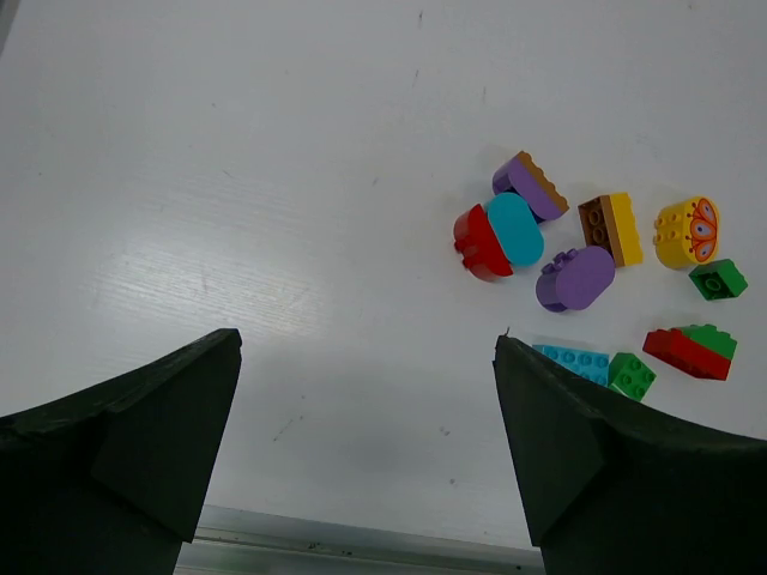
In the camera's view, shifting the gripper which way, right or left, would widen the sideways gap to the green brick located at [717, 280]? left
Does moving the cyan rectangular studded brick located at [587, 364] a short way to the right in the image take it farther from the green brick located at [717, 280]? no
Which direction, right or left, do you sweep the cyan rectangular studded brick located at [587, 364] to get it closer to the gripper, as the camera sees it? left
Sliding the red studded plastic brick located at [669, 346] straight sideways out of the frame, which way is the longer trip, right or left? left
